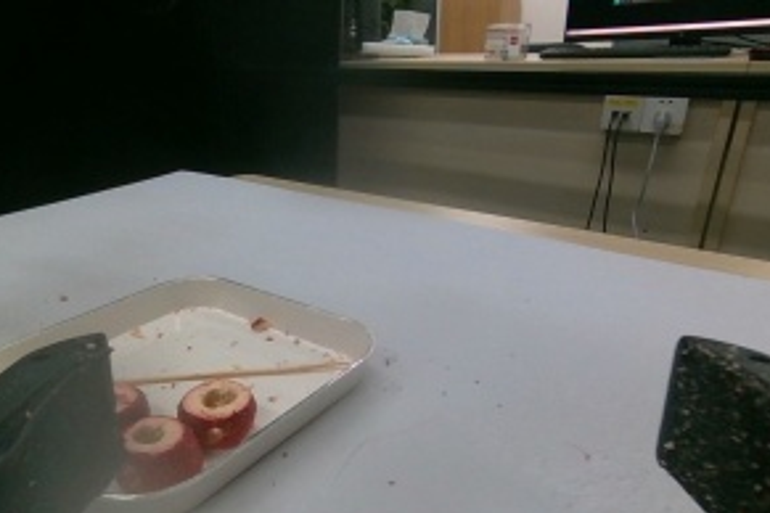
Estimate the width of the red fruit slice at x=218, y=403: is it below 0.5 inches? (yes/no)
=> no
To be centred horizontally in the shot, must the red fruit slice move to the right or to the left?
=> right
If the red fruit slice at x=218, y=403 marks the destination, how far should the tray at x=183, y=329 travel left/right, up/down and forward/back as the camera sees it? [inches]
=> right by 1.5 inches / down by 1.1 inches / back by 3.6 inches
